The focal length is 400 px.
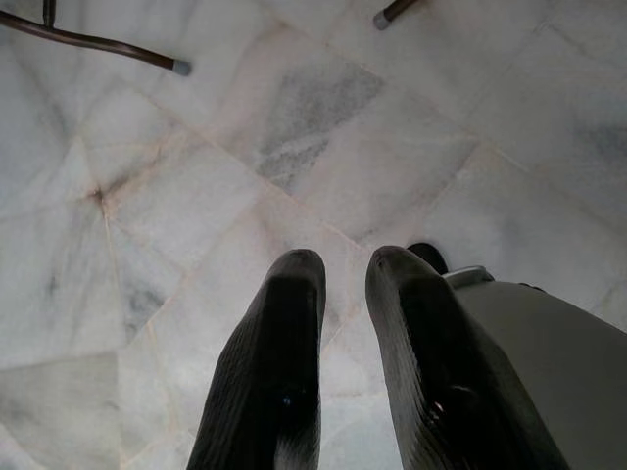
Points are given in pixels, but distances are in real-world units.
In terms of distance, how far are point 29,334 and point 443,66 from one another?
982 millimetres

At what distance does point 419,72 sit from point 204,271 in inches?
20.20

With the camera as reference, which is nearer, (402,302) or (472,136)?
(402,302)

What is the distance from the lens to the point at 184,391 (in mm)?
745

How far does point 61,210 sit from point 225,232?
399 mm

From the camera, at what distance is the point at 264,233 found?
0.71m

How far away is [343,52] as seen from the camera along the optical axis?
68.4 cm

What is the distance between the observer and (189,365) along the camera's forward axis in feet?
2.44

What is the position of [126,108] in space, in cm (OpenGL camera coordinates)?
(-39.0, 26.4, -81.2)

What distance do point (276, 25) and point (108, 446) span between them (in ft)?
2.88

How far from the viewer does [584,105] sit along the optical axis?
0.59 m

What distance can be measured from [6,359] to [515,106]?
1130 millimetres

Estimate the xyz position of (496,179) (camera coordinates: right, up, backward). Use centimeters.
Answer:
(27.9, 8.8, -61.6)

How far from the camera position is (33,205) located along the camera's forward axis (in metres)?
0.87

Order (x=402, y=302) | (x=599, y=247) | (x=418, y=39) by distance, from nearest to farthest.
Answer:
(x=402, y=302)
(x=599, y=247)
(x=418, y=39)

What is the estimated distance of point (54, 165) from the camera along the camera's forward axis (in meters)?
0.86

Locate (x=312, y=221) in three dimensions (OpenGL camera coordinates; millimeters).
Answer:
(-8, 25, -688)

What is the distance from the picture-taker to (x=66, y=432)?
0.82m

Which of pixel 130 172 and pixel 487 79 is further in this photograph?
pixel 130 172

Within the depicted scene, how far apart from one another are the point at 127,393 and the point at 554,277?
31.22 inches

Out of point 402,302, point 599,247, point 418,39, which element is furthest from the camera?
point 418,39

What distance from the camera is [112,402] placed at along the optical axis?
791mm

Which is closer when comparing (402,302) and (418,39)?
(402,302)
